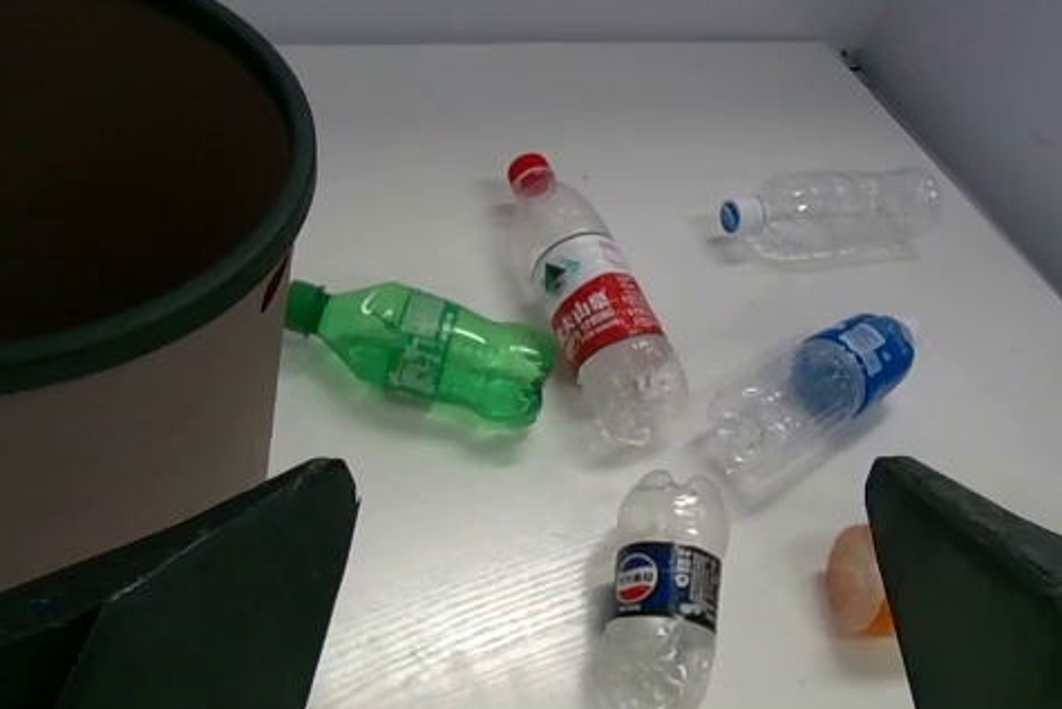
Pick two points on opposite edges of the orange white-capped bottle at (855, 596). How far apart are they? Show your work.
Real size ≈ 6.2 cm
Edges: (840, 533), (865, 635)
Size in the image = √((865 − 840)² + (635 − 533)²) = 105 px
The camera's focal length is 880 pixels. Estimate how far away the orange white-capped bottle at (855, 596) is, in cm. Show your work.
Depth = focal length × real size ÷ size in the image = 880 × 6.2 ÷ 105 = 52.0 cm
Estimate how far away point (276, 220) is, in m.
0.258
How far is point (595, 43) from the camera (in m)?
0.845
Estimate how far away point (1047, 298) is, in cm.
81.8
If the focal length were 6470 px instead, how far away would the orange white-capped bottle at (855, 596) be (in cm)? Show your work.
Depth = focal length × real size ÷ size in the image = 6470 × 6.2 ÷ 105 = 382.0 cm
